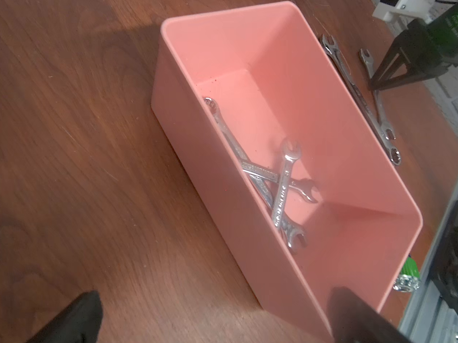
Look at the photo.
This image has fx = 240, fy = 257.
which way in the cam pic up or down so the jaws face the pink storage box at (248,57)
up
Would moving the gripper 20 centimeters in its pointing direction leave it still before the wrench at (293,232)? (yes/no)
No.
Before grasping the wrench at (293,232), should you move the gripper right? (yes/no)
Yes.
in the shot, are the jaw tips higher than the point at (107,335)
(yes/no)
Yes.
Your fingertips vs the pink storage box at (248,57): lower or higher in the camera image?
Lower.
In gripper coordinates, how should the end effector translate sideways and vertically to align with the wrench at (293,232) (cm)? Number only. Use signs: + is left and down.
-7.7, 9.0
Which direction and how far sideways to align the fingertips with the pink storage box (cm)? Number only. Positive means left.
-3.4
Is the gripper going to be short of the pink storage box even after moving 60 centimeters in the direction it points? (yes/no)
No.
